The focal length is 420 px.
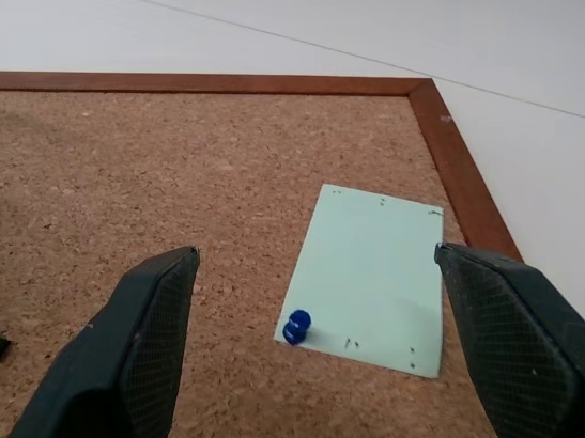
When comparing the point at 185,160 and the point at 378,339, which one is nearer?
the point at 378,339

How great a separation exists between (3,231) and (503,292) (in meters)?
0.17

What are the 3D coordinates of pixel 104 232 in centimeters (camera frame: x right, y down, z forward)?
(-7.2, 0.5, 15.7)

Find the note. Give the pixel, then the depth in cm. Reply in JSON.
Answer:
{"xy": [376, 276], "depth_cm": 15.2}

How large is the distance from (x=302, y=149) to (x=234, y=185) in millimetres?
40

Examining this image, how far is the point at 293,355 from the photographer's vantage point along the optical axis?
0.13 meters

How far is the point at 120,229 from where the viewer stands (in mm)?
159

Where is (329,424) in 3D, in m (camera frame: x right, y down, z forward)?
(0.010, 0.057, 0.116)

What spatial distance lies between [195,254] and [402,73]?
22.8 centimetres

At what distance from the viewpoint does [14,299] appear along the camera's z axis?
0.443ft

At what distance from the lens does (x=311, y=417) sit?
4.61 inches

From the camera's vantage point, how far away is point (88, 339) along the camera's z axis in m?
0.06

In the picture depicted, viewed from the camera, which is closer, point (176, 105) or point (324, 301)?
point (324, 301)

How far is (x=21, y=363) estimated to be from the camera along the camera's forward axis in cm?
12.1

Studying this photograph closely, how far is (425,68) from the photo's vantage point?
0.28m

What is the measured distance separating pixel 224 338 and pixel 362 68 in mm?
212

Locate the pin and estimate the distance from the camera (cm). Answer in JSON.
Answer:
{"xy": [296, 328], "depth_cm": 12.6}

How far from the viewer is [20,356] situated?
122 millimetres

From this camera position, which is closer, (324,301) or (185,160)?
(324,301)
